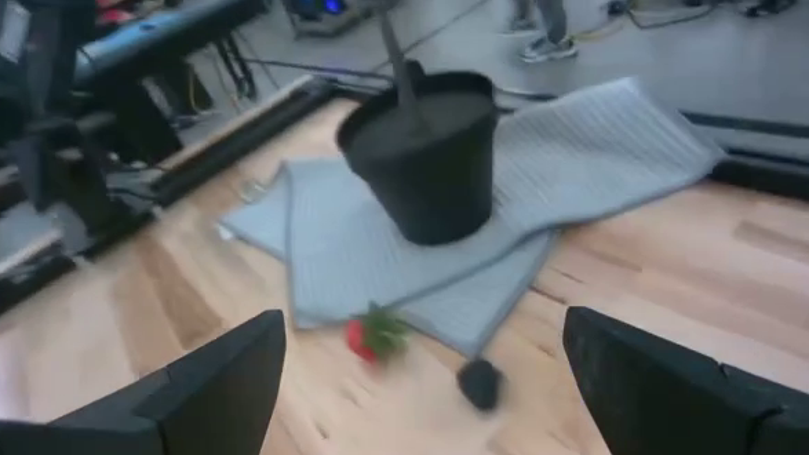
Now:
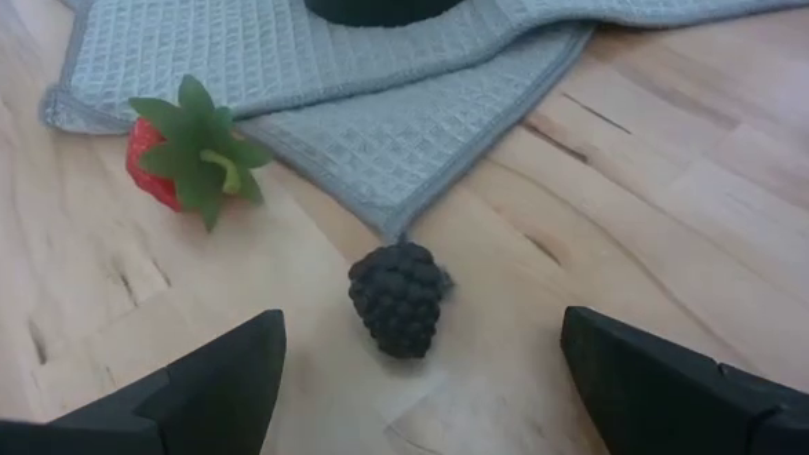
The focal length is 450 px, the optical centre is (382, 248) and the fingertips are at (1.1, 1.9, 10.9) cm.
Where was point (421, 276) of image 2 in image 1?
[487, 372]
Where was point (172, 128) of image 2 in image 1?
[368, 324]
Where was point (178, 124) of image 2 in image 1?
[370, 322]
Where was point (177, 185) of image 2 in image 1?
[373, 349]
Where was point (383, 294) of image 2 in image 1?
[472, 384]
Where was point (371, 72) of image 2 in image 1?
[448, 271]
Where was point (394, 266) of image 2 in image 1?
[475, 371]
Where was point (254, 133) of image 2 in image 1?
[394, 315]
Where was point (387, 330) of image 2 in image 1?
[476, 398]
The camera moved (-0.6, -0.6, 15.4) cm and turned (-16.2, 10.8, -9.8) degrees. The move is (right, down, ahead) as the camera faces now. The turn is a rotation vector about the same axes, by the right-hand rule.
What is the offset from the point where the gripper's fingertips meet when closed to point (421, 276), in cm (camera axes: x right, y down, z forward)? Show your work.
In image 1: (487, 372)
Lens distortion: small
Without the rotation = (487, 372) rotated by (16.2, -10.8, 9.8) degrees = (387, 249)
Disparity in x = 387 - 421 = -34 px
Pixels from centre = 387 - 382 = 5 px
Depth = (focal length · move right - pixels from centre · move ahead) / disparity = (450 · (-0.6) - 5 · 15.4) / (-34) = (-270 - 77) / (-34) = -347 / (-34) = 10.2 cm
Right of the camera = (x - centre x) · depth / focal length = (421 - 382) · 10.2 / 450 = 0.9 cm
Down from the camera = (y - centre y) · depth / focal length = (276 - 248) · 10.2 / 450 = 0.6 cm
Offset = (right, down, depth) - fingertips = (0.9, 0.6, 10.2) - (1.1, 1.9, 10.9) = (-0.2, -1.3, -0.7) cm
Between the fingers? maybe
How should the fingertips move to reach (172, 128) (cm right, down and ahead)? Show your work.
In image 1: (368, 324)
Lens distortion: small
Without the rotation = (368, 324) rotated by (16.2, -10.8, 9.8) degrees = (280, 185)
Disparity in x = 280 - 172 = 108 px
Pixels from centre = 280 - 382 = -102 px
Depth = (focal length · move right - pixels from centre · move ahead) / disparity = (450 · (-0.6) - (-102) · 15.4) / 108 = (-270 - (-1570.8)) / 108 = 1300.8 / 108 = 12.0 cm
Right of the camera = (x - centre x) · depth / focal length = (172 - 382) · 12.0 / 450 = -5.6 cm
Down from the camera = (y - centre y) · depth / focal length = (128 - 248) · 12.0 / 450 = -3.2 cm
Offset = (right, down, depth) - fingertips = (-5.6, -3.2, 12.0) - (1.1, 1.9, 10.9) = (-6.7, -5.1, 1.1) cm
Between the fingers? no
